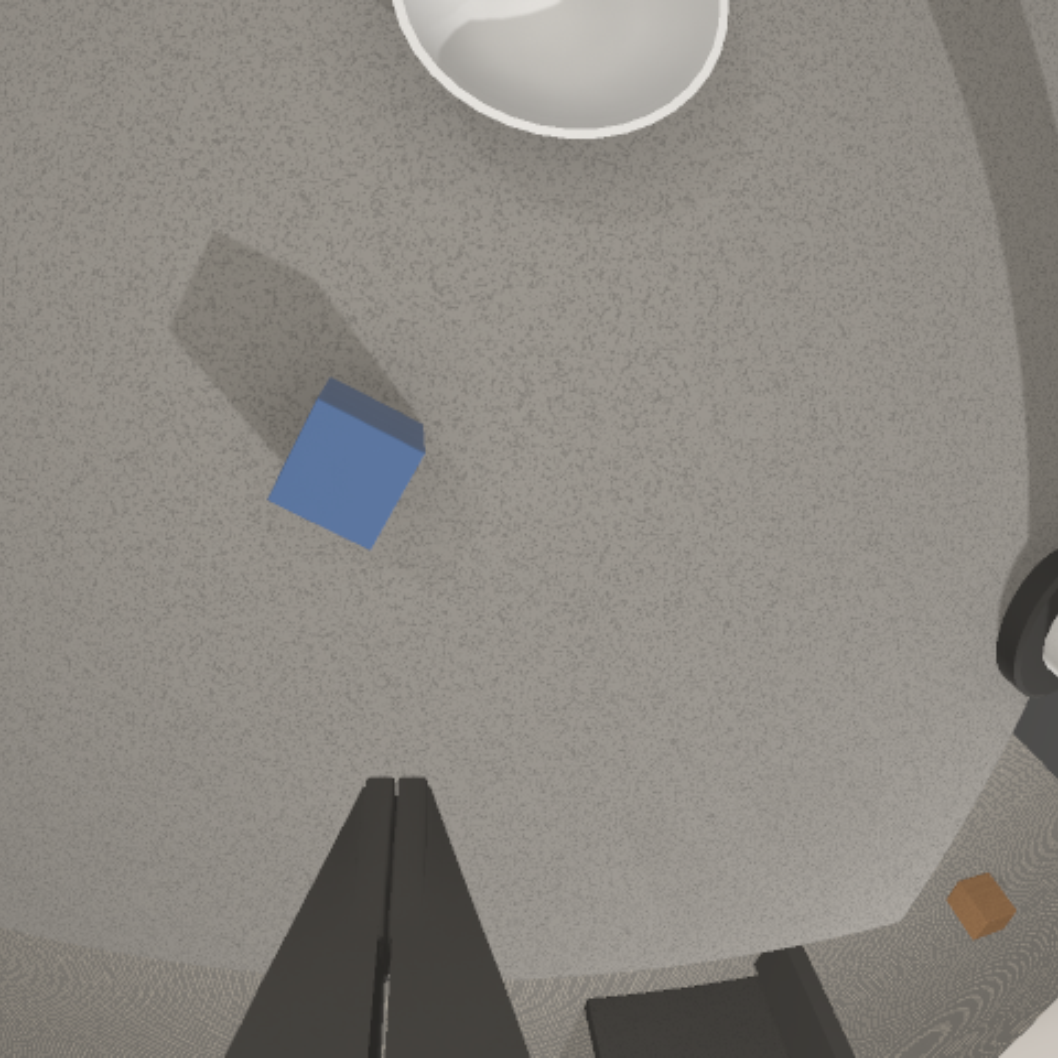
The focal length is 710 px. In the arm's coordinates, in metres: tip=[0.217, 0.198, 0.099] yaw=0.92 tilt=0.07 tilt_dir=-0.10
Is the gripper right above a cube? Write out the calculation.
Cube: at (349, 463)
Going straight down, the gripper lands at: (402, 515)
Gap right in the image ≈ -0.015 m
Gap up in the image ≈ 0.033 m
Image right, in the arm's axes = (cos(yaw), sin(yaw)) = (cos(0.92), sin(0.92)) = (0.606, 0.796)
Image up, in the arm's axes = (-sin(yaw), cos(yaw)) = (-0.796, 0.606)
Move = gap right × image right + gap up × image up = -0.015 × (0.606, 0.796) + 0.033 × (-0.796, 0.606) = (-0.035, 0.008) m
Target = tip + move = (0.217, 0.198) + (-0.035, 0.008) = (0.182, 0.206) m
Length of the move = √((-0.035)² + 0.008²) = 0.036 m
Lined up (within 0.02 m)? 0.036 ≥ 0.02, so no
